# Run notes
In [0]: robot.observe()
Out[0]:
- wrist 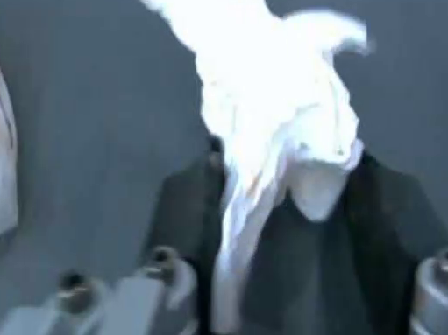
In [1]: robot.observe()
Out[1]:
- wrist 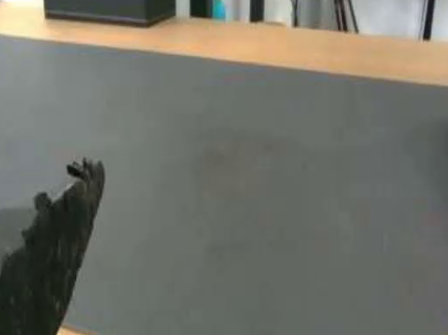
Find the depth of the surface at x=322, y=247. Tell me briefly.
Somewhere near 10.8 inches.
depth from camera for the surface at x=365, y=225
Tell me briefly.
Maybe 11.5 inches.
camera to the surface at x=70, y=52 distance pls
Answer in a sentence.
It's about 24.2 inches away.
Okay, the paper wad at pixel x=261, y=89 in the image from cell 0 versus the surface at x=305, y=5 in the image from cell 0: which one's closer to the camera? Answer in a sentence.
It looks like the paper wad at pixel x=261, y=89 in the image from cell 0 is nearer.
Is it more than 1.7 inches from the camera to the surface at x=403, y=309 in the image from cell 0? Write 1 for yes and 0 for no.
1
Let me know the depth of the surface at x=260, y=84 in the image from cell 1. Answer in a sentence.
I'd say 20.4 inches.
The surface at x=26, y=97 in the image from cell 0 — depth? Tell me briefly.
6.1 inches or so.
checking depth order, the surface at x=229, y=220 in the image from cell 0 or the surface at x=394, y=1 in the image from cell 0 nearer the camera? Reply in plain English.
Should be the surface at x=229, y=220 in the image from cell 0.
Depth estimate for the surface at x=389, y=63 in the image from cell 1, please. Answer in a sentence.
The camera is 23.9 inches from the surface at x=389, y=63 in the image from cell 1.
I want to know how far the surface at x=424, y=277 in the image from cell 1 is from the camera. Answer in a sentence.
It's 9.9 inches away.
